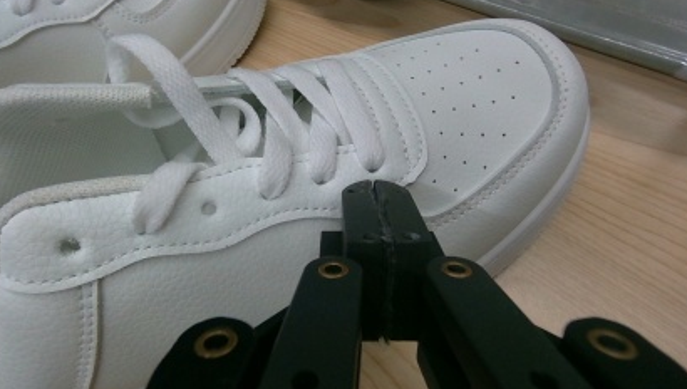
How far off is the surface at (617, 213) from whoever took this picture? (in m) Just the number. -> 0.15
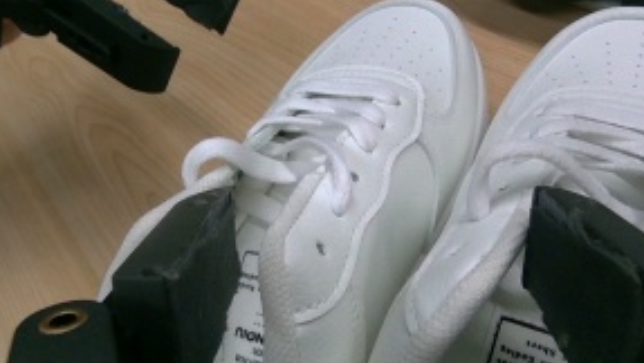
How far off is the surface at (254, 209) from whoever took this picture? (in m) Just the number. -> 0.14
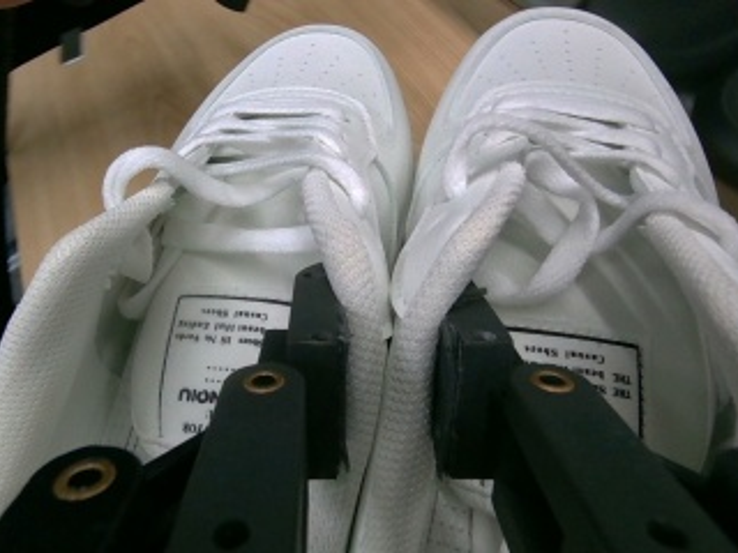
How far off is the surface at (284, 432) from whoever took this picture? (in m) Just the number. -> 0.06
